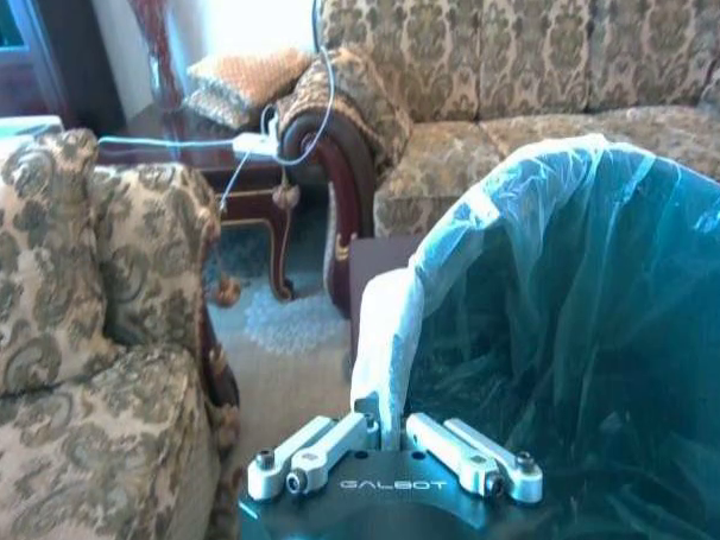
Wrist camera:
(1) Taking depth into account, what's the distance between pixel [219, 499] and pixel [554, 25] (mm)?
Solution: 1949mm.
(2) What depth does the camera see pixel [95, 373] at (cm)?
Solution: 80.6cm.
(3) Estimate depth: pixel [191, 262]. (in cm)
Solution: 90.5cm.
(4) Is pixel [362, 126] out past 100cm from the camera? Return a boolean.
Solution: True
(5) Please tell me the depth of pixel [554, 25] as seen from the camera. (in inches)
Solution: 68.6in.
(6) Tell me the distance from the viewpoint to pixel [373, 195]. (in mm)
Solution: 1421mm.
